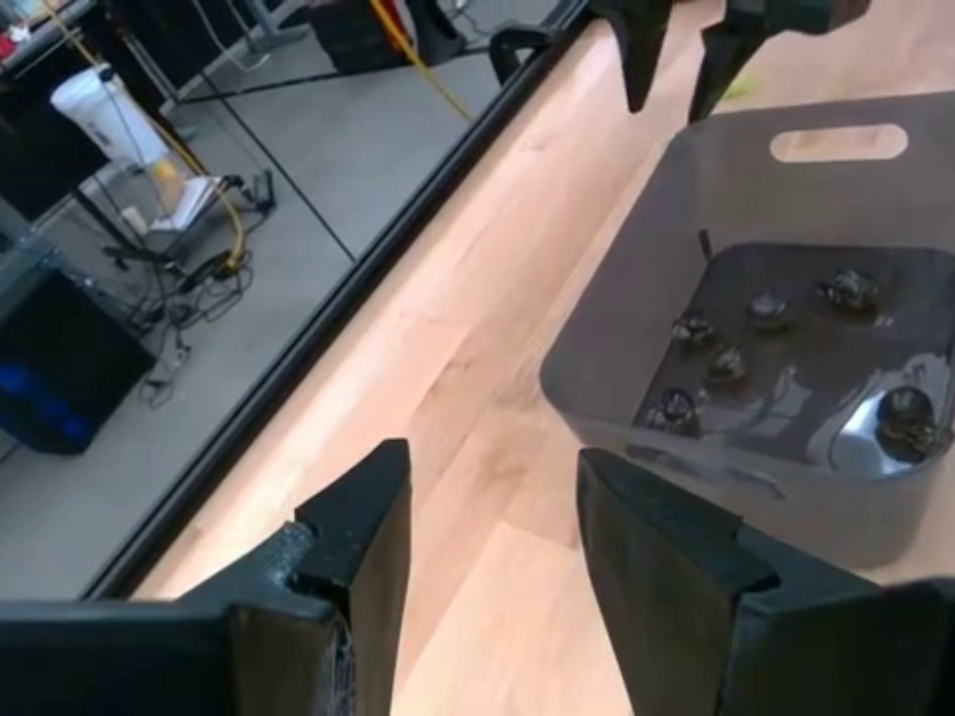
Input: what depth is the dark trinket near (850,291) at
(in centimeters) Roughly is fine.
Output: 31 cm
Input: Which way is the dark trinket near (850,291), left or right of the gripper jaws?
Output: right
